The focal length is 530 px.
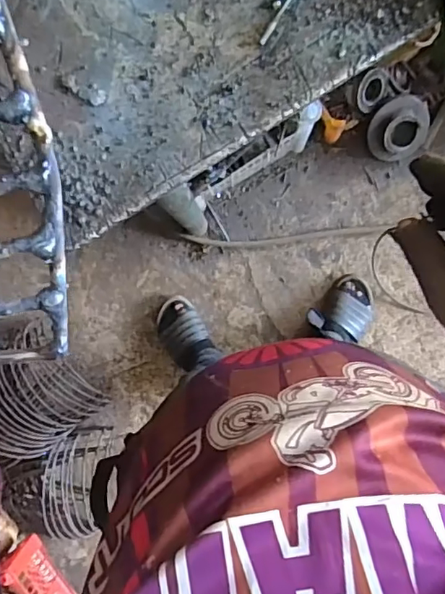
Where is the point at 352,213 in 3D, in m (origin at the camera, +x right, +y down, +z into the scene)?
(0.298, -0.190, 1.227)

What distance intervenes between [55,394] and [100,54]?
93.7 cm

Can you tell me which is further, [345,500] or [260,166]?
[260,166]

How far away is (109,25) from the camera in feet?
1.164

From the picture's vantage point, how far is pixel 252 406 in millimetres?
286

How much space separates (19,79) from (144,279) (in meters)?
1.117

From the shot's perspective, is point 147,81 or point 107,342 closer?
point 147,81

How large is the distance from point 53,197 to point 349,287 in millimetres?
1103

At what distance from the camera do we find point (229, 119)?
354 mm

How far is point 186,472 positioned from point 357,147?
1.060 meters

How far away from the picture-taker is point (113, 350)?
1.272 metres

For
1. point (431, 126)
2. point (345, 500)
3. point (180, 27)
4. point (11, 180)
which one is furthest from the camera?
point (431, 126)

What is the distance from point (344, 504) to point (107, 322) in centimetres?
109.1

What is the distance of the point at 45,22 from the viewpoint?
0.356 metres

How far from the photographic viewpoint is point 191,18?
1.161ft

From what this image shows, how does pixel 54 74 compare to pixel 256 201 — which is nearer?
pixel 54 74

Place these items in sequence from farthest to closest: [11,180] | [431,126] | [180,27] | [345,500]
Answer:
[431,126]
[180,27]
[345,500]
[11,180]

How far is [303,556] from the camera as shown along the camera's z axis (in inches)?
8.78

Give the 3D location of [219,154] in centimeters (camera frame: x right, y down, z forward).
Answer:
(-0.2, -9.4, 35.5)

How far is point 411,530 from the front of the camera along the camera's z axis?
22.7 centimetres

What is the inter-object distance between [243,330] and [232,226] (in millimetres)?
245

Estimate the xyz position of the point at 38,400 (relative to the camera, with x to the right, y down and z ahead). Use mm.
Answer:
(-401, 227, 1149)

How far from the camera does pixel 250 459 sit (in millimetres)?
252
